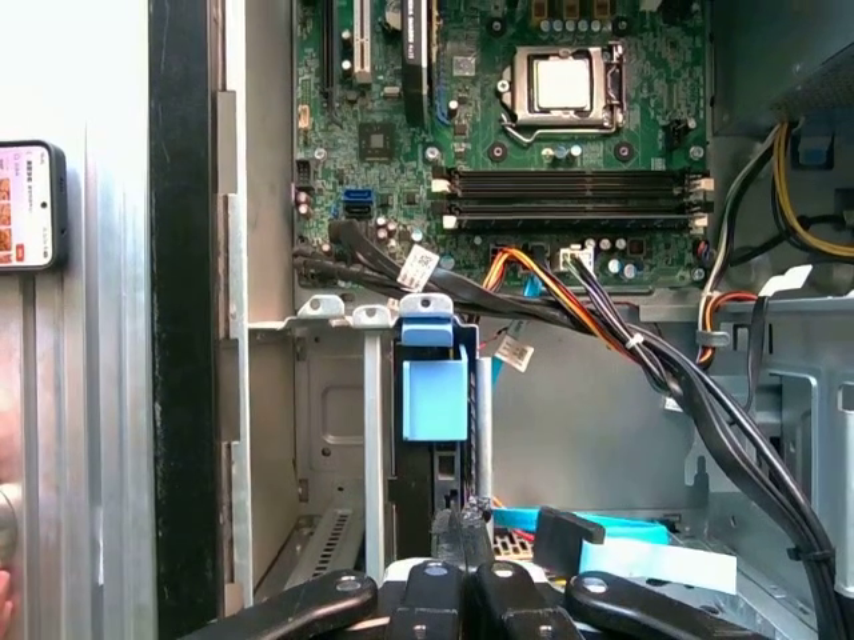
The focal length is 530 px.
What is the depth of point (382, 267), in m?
0.248
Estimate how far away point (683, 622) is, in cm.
9.6
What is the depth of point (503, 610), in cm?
9.5
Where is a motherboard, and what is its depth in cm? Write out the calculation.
Location: (470, 127)
Endpoints: (296, 146), (705, 146)
Size in the image = 705 - 296 = 409 px
True size ≈ 24.1 cm
Depth = focal length · true size / size in the image = 530 · 24.1 / 409 = 31.2 cm
